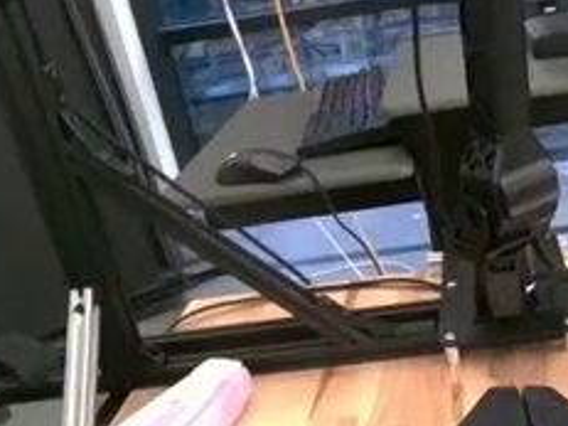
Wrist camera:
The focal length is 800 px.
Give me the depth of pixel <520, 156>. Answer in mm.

Approximately 617 mm.

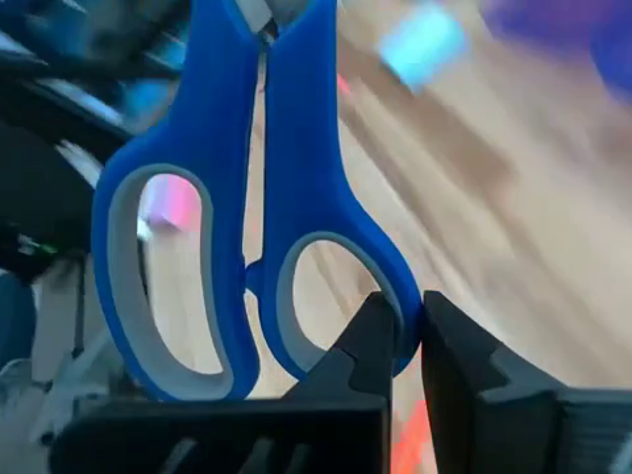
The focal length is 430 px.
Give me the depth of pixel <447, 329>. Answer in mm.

Approximately 79 mm.

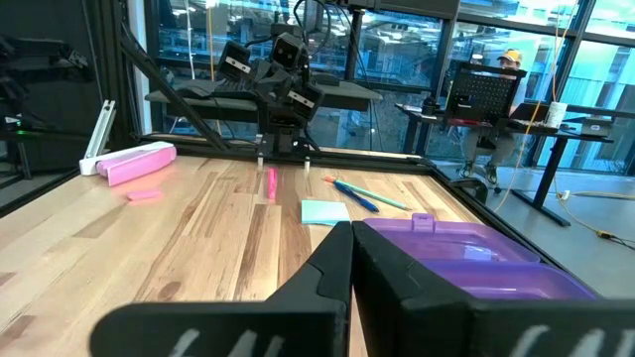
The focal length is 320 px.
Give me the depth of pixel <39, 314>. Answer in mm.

Approximately 279 mm.

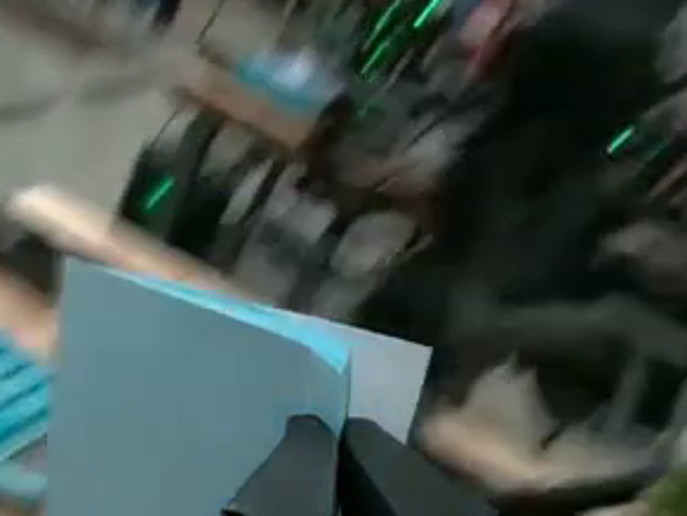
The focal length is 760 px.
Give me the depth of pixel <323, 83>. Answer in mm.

Approximately 2003 mm.

